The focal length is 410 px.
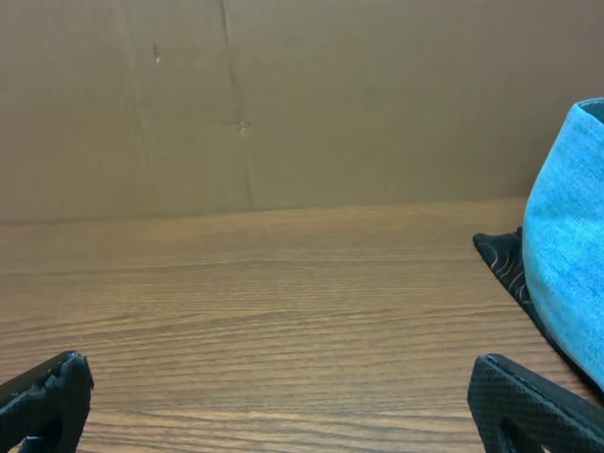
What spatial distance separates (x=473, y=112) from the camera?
1.852ft

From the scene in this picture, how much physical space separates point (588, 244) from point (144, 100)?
1.802ft

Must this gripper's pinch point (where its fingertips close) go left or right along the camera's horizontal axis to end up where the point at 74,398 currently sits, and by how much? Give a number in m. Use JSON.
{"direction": "left", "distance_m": 0.044}

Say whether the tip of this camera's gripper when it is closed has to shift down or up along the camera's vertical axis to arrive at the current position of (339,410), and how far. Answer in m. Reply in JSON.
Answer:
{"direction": "down", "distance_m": 0.101}

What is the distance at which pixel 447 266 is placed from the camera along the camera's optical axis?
0.46 metres

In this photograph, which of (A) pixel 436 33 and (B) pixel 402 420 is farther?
(A) pixel 436 33

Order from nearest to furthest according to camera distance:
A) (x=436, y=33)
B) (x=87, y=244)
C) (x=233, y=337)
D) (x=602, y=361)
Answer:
(x=602, y=361) < (x=233, y=337) < (x=436, y=33) < (x=87, y=244)

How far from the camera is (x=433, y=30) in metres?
0.52

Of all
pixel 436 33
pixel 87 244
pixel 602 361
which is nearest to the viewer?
pixel 602 361

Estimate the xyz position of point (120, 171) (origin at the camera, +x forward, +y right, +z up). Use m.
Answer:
(0.621, -0.284, 0.085)

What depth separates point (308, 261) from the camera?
0.49m

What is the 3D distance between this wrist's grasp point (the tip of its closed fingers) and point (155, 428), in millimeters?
253

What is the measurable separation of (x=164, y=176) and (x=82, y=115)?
146 millimetres

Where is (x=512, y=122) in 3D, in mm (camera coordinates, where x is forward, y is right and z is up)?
(569, 286, 141)

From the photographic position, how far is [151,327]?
400 mm

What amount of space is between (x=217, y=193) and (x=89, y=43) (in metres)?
0.27

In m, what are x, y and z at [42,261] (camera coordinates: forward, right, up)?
(0.545, -0.361, -0.048)

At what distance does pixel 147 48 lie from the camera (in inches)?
21.19

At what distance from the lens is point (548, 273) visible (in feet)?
1.17

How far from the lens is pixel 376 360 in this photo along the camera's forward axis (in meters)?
0.34

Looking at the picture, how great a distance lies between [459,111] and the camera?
56.4 centimetres

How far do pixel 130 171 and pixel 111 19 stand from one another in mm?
213

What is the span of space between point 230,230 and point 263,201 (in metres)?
0.08

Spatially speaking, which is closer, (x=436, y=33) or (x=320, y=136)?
(x=436, y=33)

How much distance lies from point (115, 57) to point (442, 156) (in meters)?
0.48

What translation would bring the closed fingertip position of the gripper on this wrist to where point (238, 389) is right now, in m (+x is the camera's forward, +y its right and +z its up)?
(0.230, -0.046, -0.096)

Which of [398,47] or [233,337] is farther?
[398,47]
